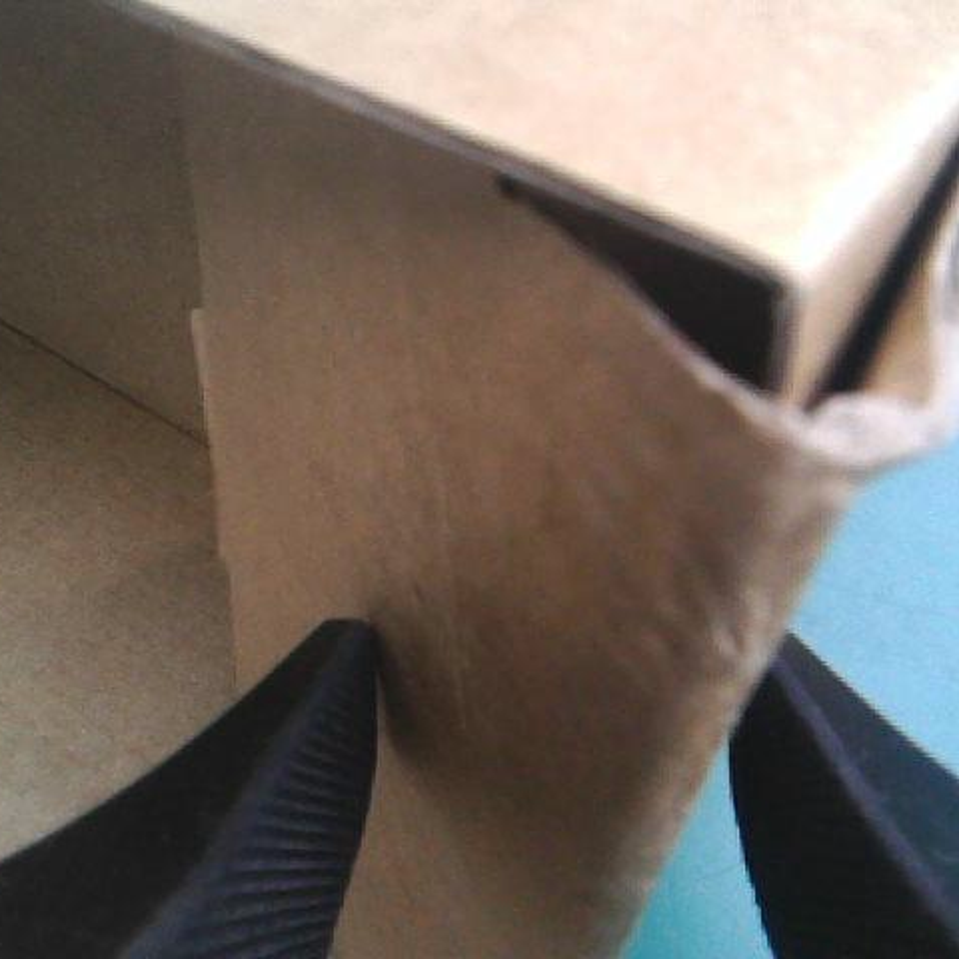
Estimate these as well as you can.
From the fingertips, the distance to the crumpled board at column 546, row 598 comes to 0.03 m.
